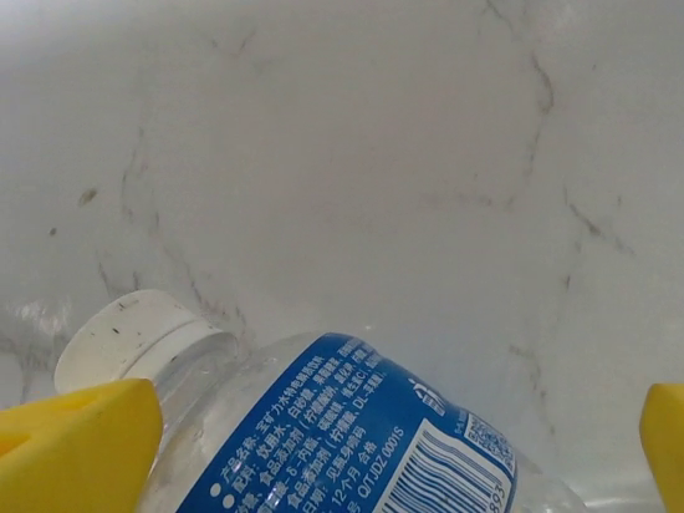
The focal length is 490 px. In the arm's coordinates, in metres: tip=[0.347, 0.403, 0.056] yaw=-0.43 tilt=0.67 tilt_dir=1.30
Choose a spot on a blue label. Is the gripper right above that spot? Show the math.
Blue label: pixel (350, 435)
Spot straight below the gripper: (400, 407)
Error right in the picture ~ -0.007 m
Error up in the picture ~ -0.003 m
Picture right, in the arm's axes = (cos(yaw), sin(yaw)) = (cos(-0.43), sin(-0.43)) = (0.909, -0.417)
Picture up, in the arm's axes = (-sin(yaw), cos(yaw)) = (0.417, 0.909)
Move = error right * picture right + error up * picture up = -0.007 * (0.909, -0.417) + (-0.003) * (0.417, 0.909) = (-0.008, 0.000) m
Target = tip + move = (0.347, 0.403) + (-0.008, 0.000) = (0.339, 0.403) m
Distance to move = sqrt((-0.008)**2 + 0.000**2) = 0.008 m
Lined up (within 0.02 m)? 0.008 < 0.02, so yes
